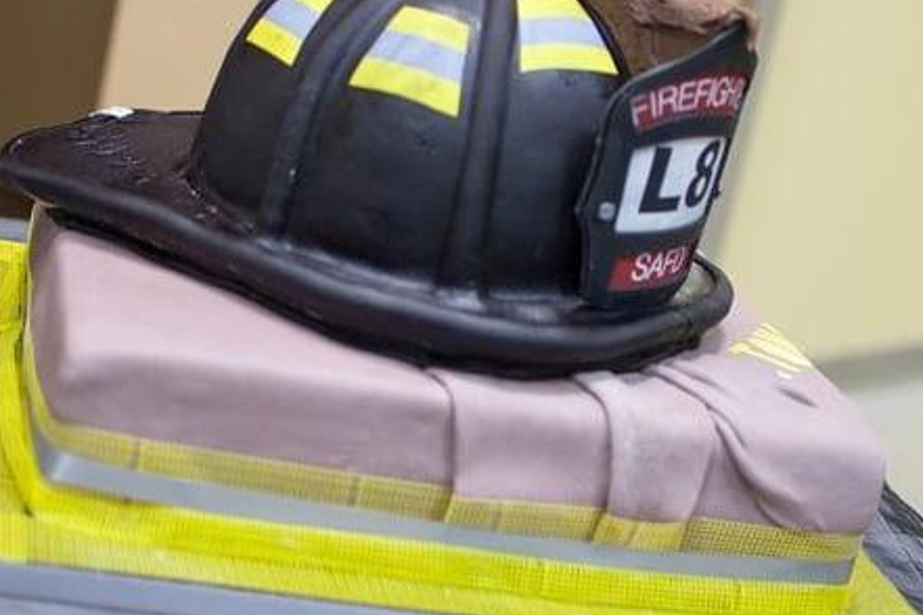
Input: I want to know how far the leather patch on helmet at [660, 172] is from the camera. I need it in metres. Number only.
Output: 1.26
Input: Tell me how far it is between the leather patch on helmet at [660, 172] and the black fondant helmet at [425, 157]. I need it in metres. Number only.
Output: 0.11
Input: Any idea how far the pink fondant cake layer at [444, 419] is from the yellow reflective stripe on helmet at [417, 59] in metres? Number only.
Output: 0.17
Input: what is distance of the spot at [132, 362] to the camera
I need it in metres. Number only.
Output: 1.18
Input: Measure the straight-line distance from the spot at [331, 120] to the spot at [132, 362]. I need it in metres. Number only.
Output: 0.16
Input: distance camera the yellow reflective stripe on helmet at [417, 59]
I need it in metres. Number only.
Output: 1.25
